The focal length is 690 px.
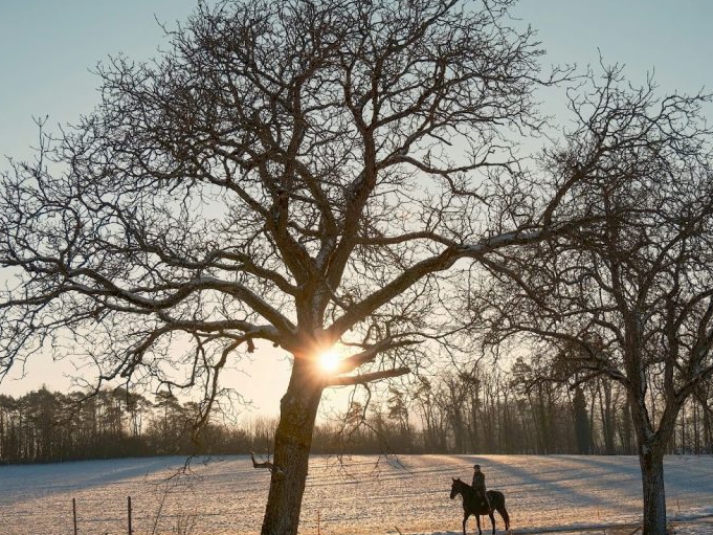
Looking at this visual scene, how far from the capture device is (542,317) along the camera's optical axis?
11.3 metres

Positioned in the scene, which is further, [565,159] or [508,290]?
[508,290]

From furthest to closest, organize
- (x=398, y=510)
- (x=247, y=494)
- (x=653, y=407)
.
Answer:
(x=247, y=494) > (x=398, y=510) > (x=653, y=407)

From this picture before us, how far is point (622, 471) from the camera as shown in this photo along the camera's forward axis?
5087 cm

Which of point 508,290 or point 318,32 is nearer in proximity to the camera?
point 318,32

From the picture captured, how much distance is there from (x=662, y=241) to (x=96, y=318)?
9004mm

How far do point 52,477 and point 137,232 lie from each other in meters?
57.3

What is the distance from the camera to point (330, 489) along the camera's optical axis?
4169cm

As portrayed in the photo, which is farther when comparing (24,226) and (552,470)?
(552,470)

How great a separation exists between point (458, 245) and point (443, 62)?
290 cm

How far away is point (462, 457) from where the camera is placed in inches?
2676

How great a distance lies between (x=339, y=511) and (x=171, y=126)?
25694 millimetres

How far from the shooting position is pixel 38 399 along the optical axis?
63217mm

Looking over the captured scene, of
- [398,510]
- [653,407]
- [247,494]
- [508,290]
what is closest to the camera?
[508,290]

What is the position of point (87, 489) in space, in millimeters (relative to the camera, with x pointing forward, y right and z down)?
(48961, -18965, 15659)

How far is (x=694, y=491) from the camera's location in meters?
39.7

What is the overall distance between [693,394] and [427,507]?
16912 mm

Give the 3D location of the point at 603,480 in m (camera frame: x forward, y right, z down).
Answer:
(45.74, 16.55, 14.23)

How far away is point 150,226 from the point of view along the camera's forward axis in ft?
36.9

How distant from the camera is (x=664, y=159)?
385 inches

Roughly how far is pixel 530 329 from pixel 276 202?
8.04 meters

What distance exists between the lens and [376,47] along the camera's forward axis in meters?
10.6

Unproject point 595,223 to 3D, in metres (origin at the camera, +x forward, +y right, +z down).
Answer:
(10.25, 3.55, -0.65)
